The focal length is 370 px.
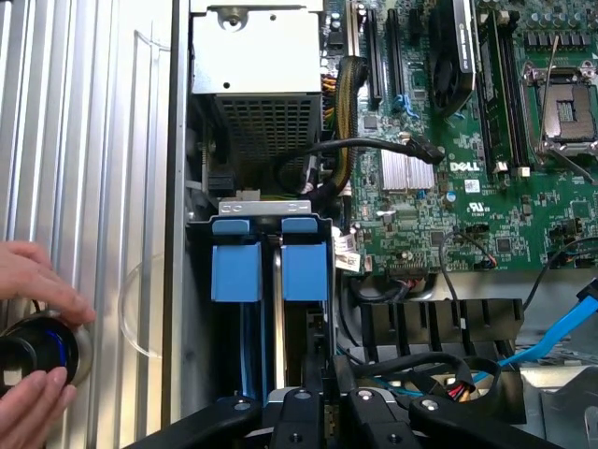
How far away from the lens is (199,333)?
0.196 metres

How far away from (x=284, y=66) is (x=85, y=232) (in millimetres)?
257

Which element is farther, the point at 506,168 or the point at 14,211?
the point at 14,211

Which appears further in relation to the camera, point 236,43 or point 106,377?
point 106,377

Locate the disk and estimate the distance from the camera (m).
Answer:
(306,271), 0.173 m

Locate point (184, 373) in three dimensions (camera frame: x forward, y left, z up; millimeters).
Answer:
(161, 50, -64)

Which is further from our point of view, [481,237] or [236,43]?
[481,237]

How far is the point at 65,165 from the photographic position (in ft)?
1.129

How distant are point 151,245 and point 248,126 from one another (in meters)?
0.177

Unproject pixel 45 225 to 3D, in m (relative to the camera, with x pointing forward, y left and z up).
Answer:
(0.334, 0.232, 0.003)

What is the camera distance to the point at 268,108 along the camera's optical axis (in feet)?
0.630

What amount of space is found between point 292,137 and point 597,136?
0.977 feet

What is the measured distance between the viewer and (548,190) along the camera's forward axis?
1.072 ft

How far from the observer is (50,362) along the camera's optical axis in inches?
10.88

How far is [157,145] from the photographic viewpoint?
0.349m

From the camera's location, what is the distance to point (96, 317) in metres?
0.322

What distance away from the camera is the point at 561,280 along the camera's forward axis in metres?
0.327

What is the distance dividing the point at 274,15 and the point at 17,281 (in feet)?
0.819
